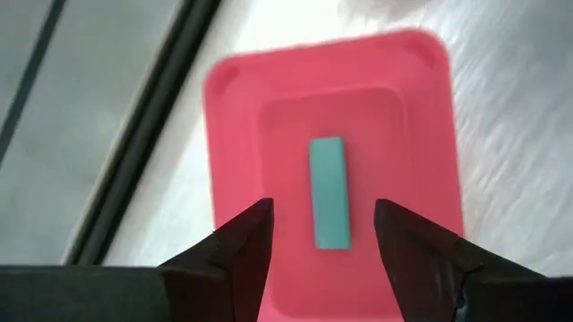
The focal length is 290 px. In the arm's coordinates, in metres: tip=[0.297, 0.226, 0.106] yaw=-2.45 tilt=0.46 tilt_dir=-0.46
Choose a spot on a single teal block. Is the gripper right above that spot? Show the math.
Single teal block: at (330, 191)
Spot straight below the gripper: (331, 201)
Offset right in the picture ≈ -0.001 m
Offset up in the picture ≈ 0.007 m
Picture right, in the arm's axes = (cos(yaw), sin(yaw)) = (cos(-2.45), sin(-2.45)) = (-0.770, -0.638)
Picture up, in the arm's axes = (-sin(yaw), cos(yaw)) = (0.638, -0.770)
Move = offset right × picture right + offset up × picture up = -0.001 × (-0.770, -0.638) + 0.007 × (0.638, -0.770) = (0.005, -0.005) m
Target = tip + move = (0.297, 0.226) + (0.005, -0.005) = (0.302, 0.221) m
Distance to move = √(0.005² + (-0.005)²) = 0.007 m
Lined up (within 0.02 m)? 0.007 < 0.02, so yes
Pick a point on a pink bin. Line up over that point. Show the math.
Pink bin: at (242, 134)
Spot straight below the gripper: (331, 201)
Offset right in the picture ≈ -0.064 m
Offset up in the picture ≈ 0.049 m
Picture right, in the arm's axes = (cos(yaw), sin(yaw)) = (cos(-2.45), sin(-2.45)) = (-0.770, -0.638)
Picture up, in the arm's axes = (-sin(yaw), cos(yaw)) = (0.638, -0.770)
Move = offset right × picture right + offset up × picture up = -0.064 × (-0.770, -0.638) + 0.049 × (0.638, -0.770) = (0.081, 0.003) m
Target = tip + move = (0.297, 0.226) + (0.081, 0.003) = (0.378, 0.229) m
Distance to move = √(0.081² + 0.003²) = 0.081 m
Lined up to begin with (within 0.02 m)? 0.081 ≥ 0.02, so no
